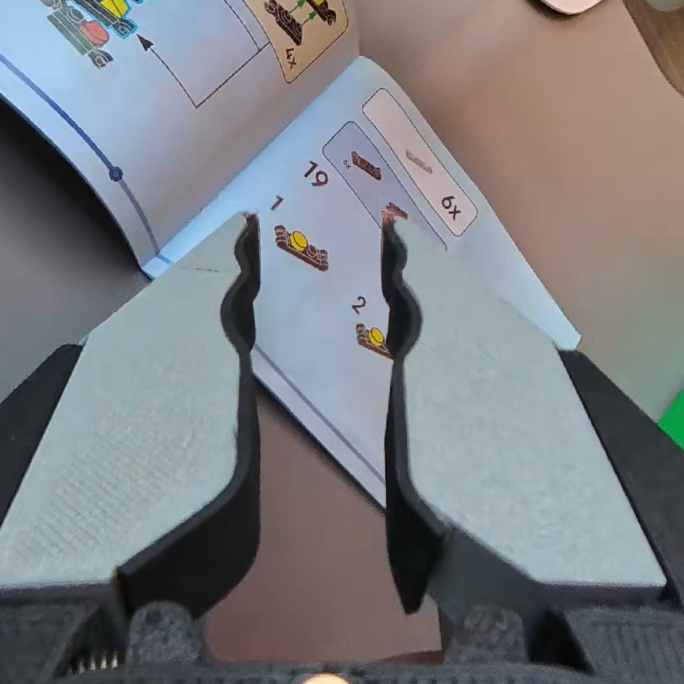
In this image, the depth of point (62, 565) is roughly 66 mm.
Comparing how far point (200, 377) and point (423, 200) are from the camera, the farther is point (423, 200).
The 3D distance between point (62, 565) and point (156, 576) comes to 10 mm.
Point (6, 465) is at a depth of 76 mm.
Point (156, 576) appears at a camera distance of 67 mm.
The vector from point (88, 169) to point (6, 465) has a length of 79 mm.
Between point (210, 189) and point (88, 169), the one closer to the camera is point (88, 169).
